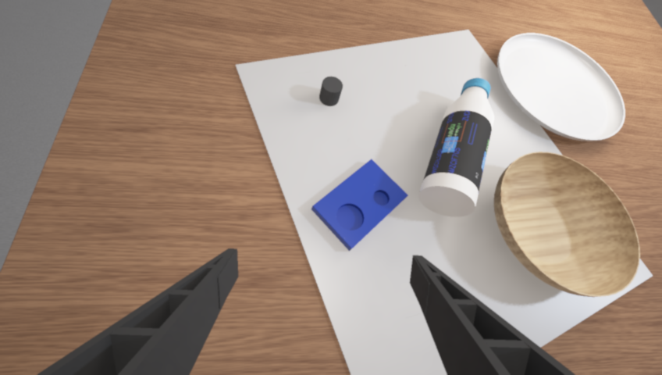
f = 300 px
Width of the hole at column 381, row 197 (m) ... 0.016
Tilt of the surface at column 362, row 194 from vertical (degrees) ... 90
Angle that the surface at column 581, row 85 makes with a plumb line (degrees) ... 90
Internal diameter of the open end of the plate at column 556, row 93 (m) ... 0.180
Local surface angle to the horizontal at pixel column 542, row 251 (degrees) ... 0
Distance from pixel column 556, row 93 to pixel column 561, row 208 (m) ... 0.181
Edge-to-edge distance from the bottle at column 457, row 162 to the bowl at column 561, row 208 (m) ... 0.018
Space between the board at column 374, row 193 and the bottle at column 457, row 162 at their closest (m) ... 0.010
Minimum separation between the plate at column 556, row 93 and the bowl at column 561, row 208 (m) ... 0.063
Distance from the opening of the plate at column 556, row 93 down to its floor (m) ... 0.012
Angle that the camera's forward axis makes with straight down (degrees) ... 27
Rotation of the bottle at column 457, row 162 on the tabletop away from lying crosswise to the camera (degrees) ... 67
